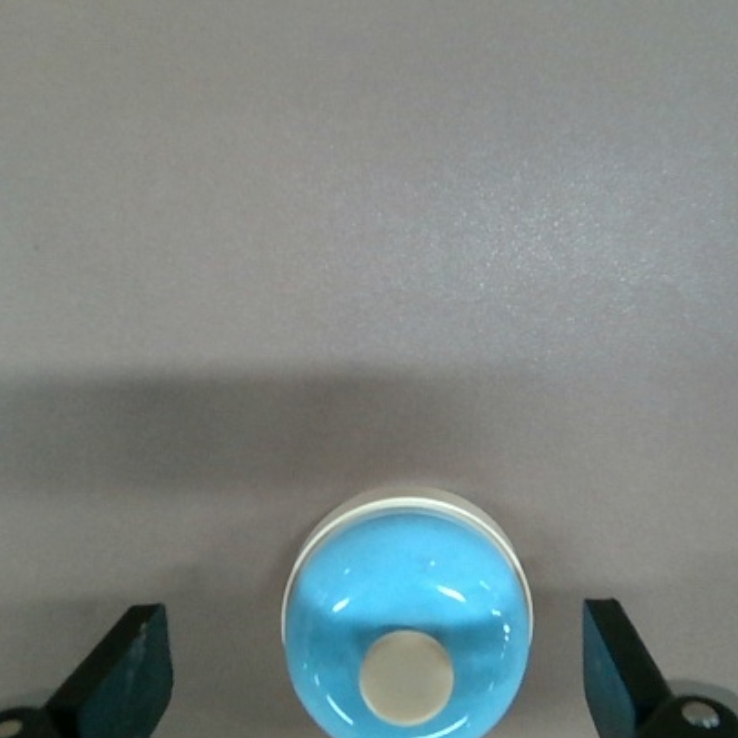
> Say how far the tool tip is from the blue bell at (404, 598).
0.9 inches.
